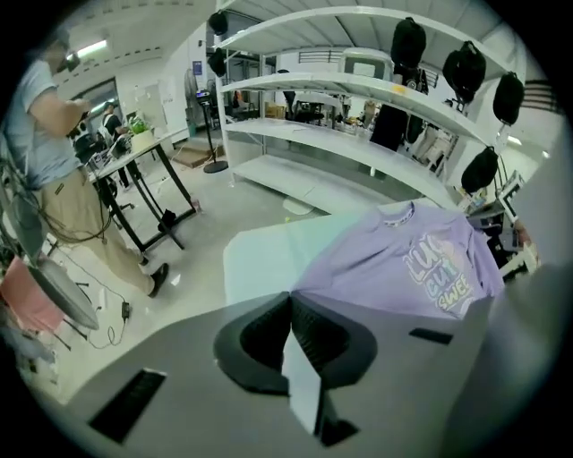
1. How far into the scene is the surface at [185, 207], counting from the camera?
48.2 in
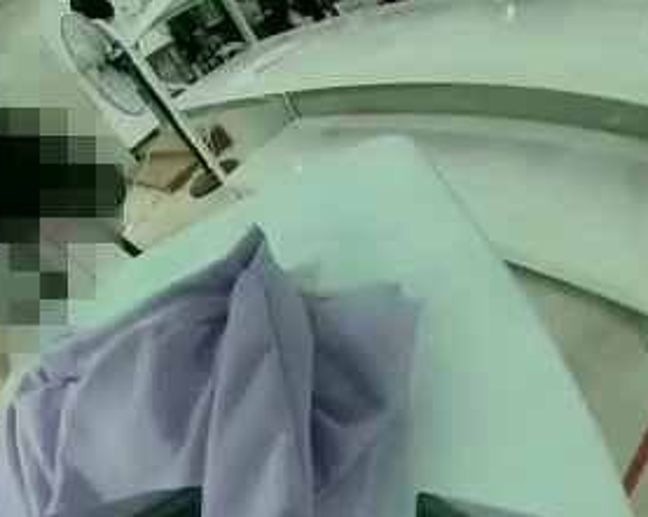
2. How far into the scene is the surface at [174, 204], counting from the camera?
100.4 in
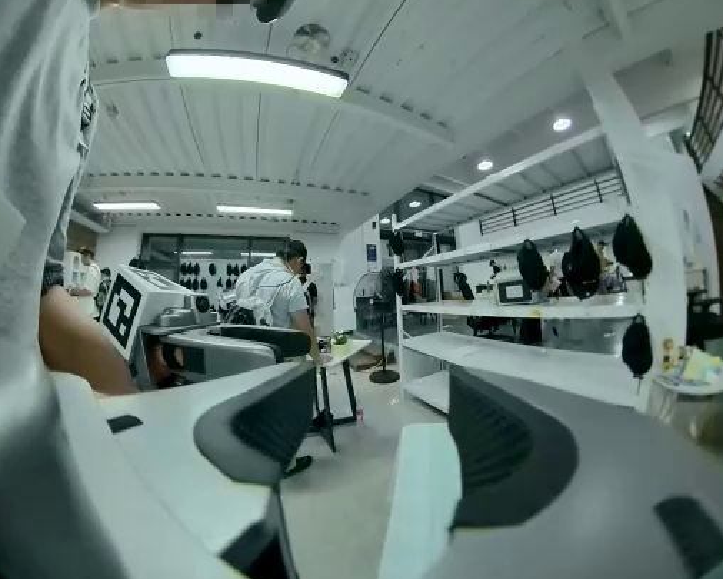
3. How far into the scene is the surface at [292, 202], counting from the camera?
142.1 in
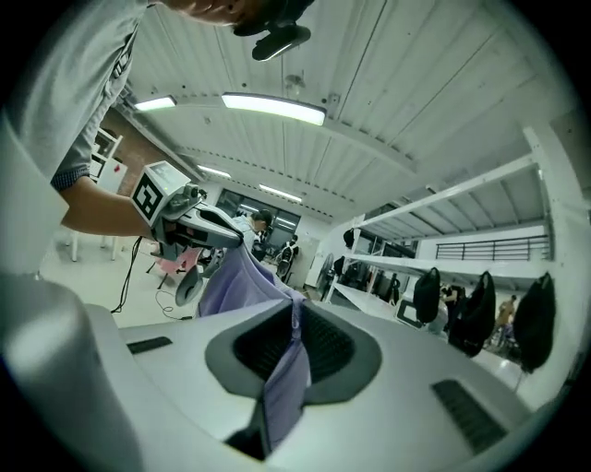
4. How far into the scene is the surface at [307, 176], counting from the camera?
104.6 in
